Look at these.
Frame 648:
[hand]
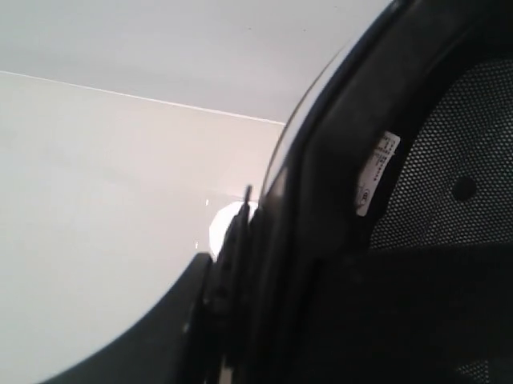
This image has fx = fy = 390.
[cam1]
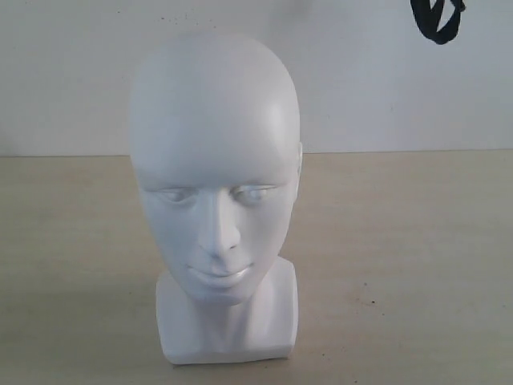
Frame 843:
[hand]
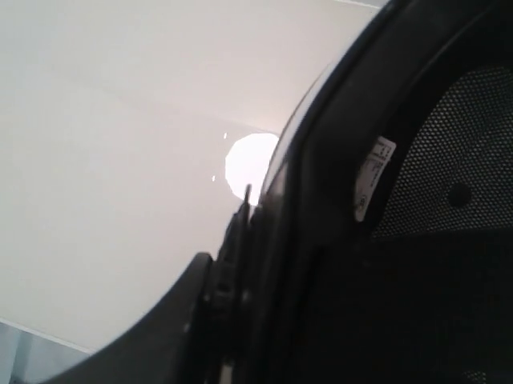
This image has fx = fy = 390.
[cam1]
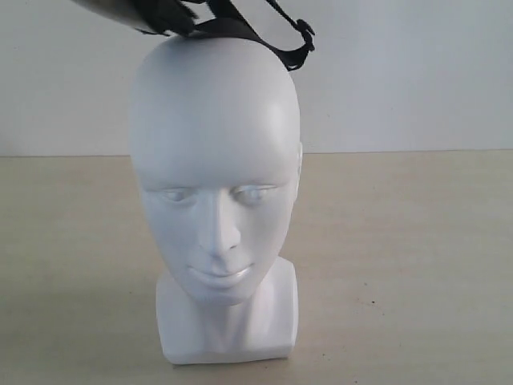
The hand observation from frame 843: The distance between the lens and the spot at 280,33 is 557 millimeters.
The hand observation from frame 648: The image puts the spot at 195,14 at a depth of 658 millimeters.
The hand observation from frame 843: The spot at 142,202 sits 568 millimeters from the camera.
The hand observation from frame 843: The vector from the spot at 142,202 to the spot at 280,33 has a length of 310 millimeters.
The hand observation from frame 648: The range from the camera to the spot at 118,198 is 912 millimeters.
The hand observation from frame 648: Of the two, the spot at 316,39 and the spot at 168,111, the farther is the spot at 168,111.
